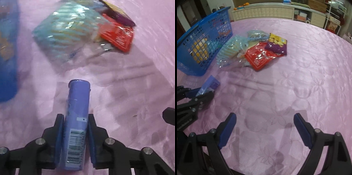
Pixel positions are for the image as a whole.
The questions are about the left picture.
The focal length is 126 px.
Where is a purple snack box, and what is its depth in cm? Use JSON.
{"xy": [76, 110], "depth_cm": 9.7}
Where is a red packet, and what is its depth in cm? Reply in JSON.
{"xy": [119, 36], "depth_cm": 16.1}
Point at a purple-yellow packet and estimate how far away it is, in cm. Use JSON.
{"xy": [115, 12], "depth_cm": 17.1}
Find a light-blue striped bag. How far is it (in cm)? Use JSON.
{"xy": [66, 28], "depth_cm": 14.1}
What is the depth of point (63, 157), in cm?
8.6
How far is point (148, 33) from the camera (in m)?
0.186
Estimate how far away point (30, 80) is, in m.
0.135
